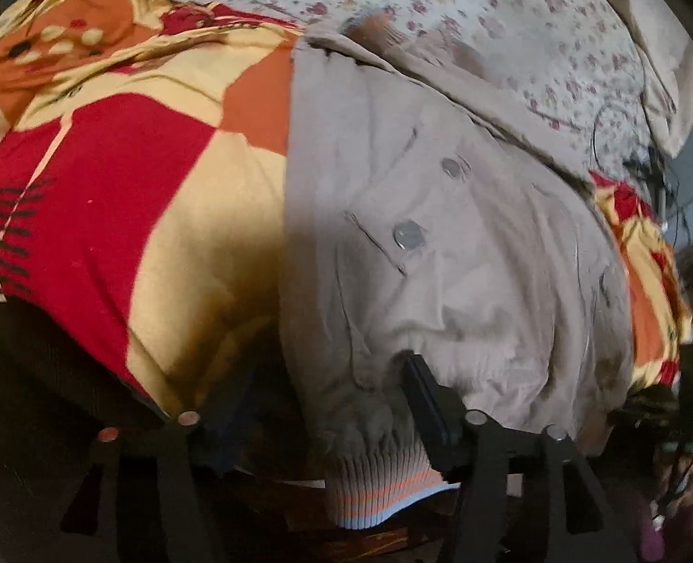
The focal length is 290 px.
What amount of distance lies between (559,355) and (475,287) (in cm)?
7.2

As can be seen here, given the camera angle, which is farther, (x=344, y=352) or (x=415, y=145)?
(x=415, y=145)

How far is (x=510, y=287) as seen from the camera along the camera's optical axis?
0.154 m

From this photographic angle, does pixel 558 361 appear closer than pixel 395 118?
Yes

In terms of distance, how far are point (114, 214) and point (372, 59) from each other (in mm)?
265

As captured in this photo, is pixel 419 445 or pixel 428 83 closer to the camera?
pixel 419 445

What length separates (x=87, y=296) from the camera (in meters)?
0.089

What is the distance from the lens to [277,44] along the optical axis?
0.224 meters

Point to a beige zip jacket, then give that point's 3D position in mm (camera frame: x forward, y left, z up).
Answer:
(465, 269), at (152, -66, 7)

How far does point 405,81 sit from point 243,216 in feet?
0.690

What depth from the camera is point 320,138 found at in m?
0.158

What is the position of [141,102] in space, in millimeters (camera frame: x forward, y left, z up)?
(127, 131, 117)

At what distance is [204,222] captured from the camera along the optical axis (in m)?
0.123

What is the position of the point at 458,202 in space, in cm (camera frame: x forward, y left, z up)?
(17.1, -7.1, 5.0)

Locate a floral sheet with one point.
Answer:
(512, 37)

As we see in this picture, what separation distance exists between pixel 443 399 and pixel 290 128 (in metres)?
0.165

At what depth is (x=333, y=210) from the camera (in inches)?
5.51

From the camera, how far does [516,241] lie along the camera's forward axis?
16.5 centimetres

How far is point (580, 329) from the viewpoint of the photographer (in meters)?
0.149
